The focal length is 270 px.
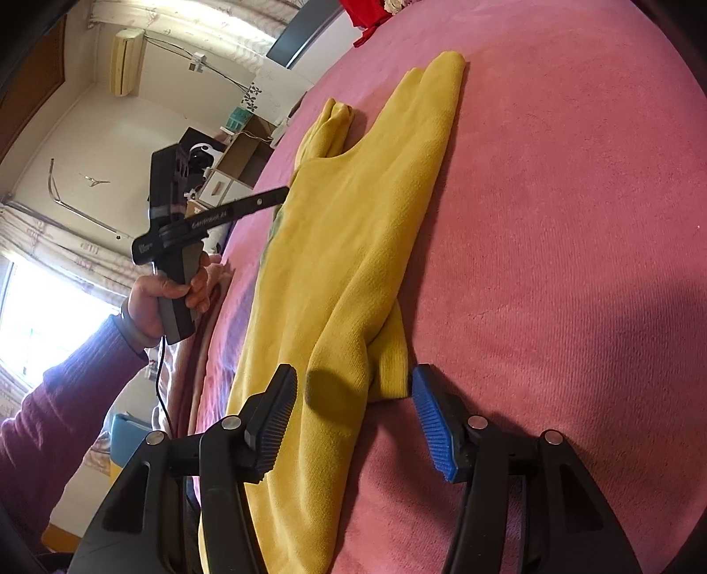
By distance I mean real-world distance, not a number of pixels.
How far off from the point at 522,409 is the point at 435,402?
3.2 cm

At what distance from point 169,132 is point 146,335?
2.735 meters

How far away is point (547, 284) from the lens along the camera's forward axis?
0.273 feet

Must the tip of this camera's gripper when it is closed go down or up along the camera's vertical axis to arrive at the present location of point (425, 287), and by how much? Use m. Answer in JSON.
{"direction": "up", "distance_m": 0.041}

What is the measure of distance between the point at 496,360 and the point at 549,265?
0.138ft

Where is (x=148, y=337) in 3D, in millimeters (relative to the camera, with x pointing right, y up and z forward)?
(-235, -45, 241)

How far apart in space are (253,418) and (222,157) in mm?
2143

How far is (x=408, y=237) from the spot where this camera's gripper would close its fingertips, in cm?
7.4

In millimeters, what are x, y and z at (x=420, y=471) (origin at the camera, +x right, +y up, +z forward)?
(27, -72, 93)

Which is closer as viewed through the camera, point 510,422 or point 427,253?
point 510,422

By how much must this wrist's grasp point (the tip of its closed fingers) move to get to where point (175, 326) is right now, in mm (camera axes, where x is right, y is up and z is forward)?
(-186, 7, 105)

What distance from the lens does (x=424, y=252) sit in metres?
0.137

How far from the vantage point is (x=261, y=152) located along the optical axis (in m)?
1.945

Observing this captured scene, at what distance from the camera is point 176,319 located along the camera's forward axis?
233 millimetres

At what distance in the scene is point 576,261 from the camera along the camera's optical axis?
75 mm

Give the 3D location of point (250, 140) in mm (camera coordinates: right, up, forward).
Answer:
(-843, 1275, 1814)

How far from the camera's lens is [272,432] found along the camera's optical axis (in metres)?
0.081

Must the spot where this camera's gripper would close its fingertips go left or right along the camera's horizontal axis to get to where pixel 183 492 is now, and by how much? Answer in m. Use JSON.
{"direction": "left", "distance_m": 0.053}

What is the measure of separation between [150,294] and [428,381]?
0.265m

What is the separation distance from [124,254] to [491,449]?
2355mm

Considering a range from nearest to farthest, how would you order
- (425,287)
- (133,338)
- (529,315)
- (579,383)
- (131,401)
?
(579,383) → (529,315) → (425,287) → (133,338) → (131,401)

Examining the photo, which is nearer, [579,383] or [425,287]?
[579,383]

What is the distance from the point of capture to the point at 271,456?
0.248 feet

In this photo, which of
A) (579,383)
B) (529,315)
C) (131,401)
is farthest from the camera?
(131,401)

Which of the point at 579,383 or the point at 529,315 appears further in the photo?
the point at 529,315

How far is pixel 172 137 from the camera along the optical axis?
1.813 meters

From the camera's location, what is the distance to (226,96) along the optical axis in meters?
1.596
